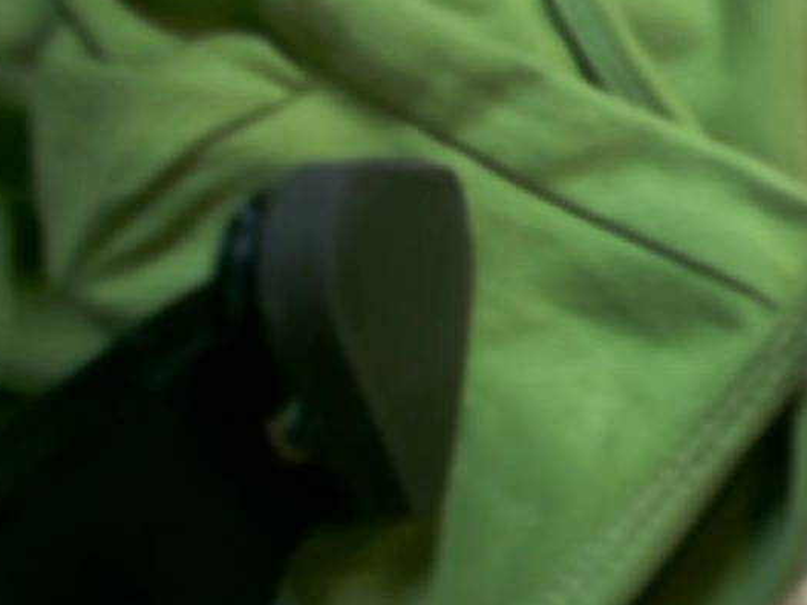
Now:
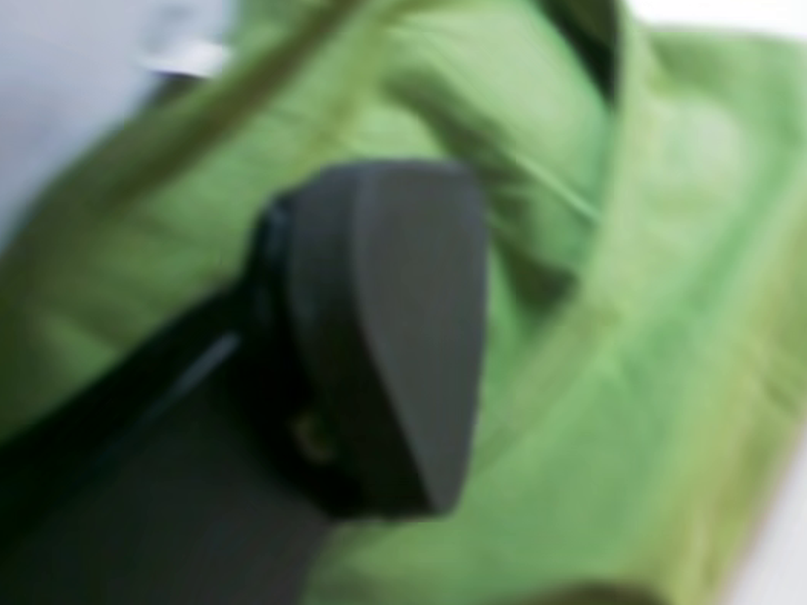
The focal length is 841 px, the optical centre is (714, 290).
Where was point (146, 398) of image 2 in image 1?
on the gripper
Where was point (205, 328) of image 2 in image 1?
on the gripper
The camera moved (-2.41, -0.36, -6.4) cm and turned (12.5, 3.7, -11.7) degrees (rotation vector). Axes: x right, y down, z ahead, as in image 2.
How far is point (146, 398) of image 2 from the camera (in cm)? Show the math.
In image 1: it moves with the camera, so can't triangulate
Estimated depth ≈ 6.6 cm
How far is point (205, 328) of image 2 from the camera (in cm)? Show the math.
In image 1: it moves with the camera, so can't triangulate
Estimated depth ≈ 7.4 cm
